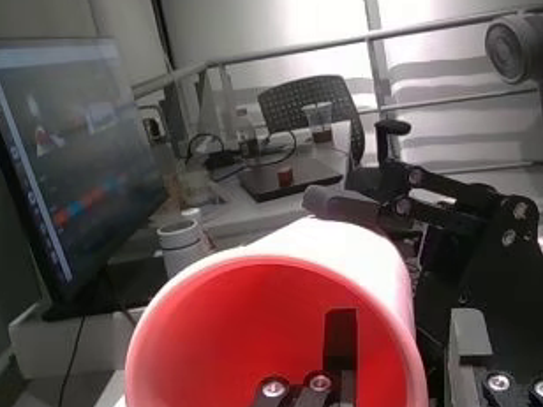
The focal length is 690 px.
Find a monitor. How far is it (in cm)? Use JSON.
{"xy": [57, 147], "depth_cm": 102.2}
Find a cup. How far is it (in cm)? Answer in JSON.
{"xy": [252, 356], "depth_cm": 20.0}
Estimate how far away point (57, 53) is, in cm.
113.0
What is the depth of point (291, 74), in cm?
339.0
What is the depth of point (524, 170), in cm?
327.3
